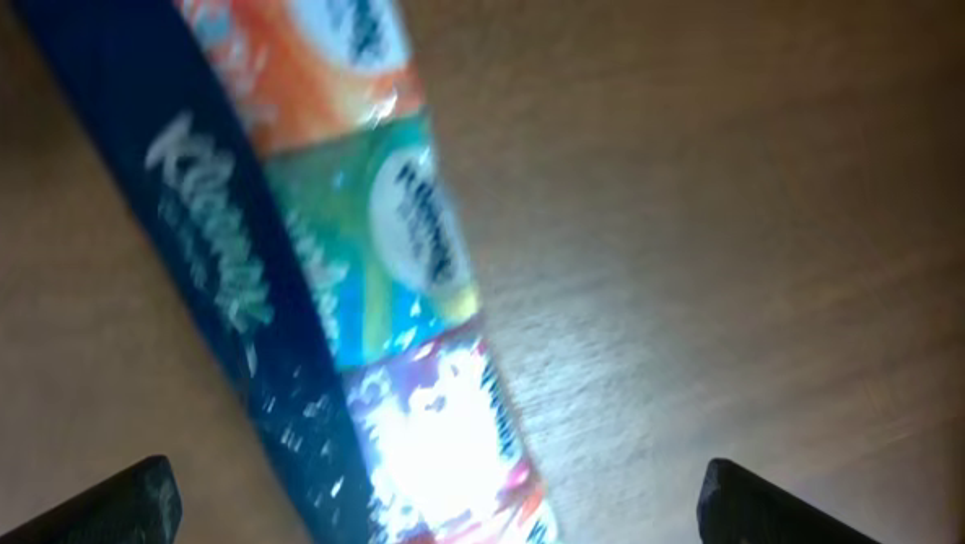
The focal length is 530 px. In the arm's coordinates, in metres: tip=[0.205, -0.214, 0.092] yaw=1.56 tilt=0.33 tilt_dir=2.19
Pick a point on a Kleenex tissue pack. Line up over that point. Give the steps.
Kleenex tissue pack: at (357, 326)
Going straight down, the gripper lands at: (396, 395)
Offset right in the picture ≈ -0.009 m
Offset up in the picture ≈ 0.019 m
Picture right, in the arm's axes = (cos(yaw), sin(yaw)) = (cos(1.56), sin(1.56)) = (0.011, 1.000)
Picture up, in the arm's axes = (-sin(yaw), cos(yaw)) = (-1.000, 0.011)
Move = offset right × picture right + offset up × picture up = -0.009 × (0.011, 1.000) + 0.019 × (-1.000, 0.011) = (-0.019, -0.009) m
New position = tip + move = (0.205, -0.214) + (-0.019, -0.009) = (0.186, -0.223) m
Distance to move = √((-0.019)² + (-0.009)²) = 0.021 m
Lined up before the move (within 0.02 m)? 0.021 ≥ 0.02, so no
